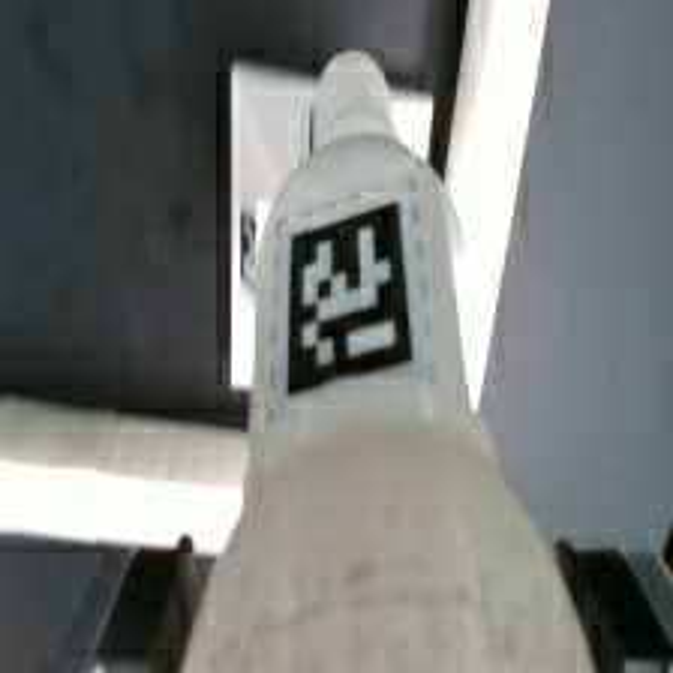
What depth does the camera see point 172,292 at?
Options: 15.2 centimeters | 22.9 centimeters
22.9 centimeters
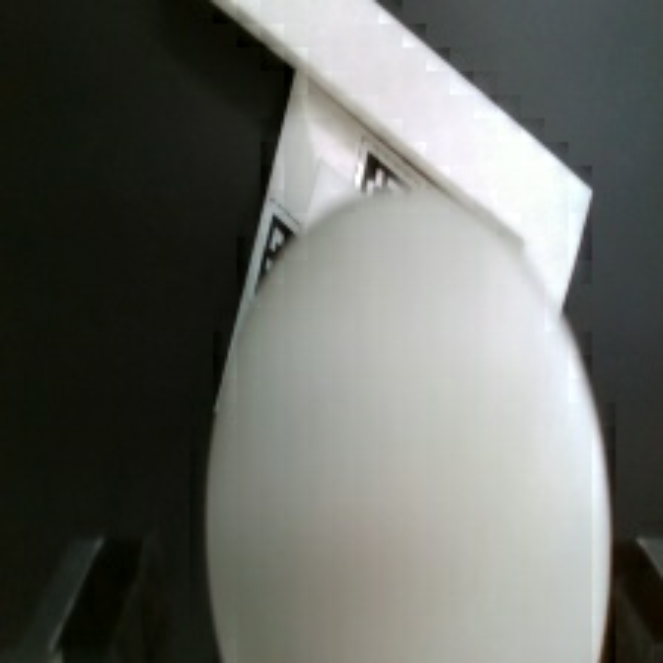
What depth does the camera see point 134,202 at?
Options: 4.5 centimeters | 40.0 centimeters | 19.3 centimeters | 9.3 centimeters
19.3 centimeters
